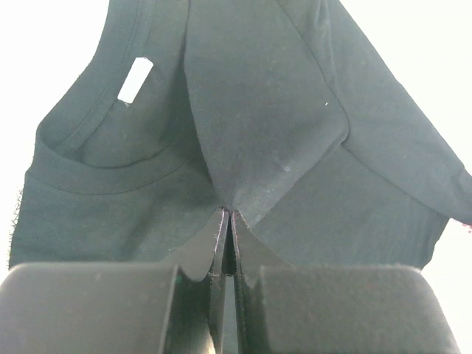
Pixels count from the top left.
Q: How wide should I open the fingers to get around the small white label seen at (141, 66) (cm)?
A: 1.1 cm.
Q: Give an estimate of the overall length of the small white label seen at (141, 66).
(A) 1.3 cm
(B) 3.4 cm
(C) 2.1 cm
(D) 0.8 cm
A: (B)
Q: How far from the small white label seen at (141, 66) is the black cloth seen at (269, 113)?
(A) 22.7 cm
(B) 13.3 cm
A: (B)
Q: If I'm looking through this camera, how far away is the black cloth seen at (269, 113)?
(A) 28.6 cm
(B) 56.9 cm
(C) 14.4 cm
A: (A)
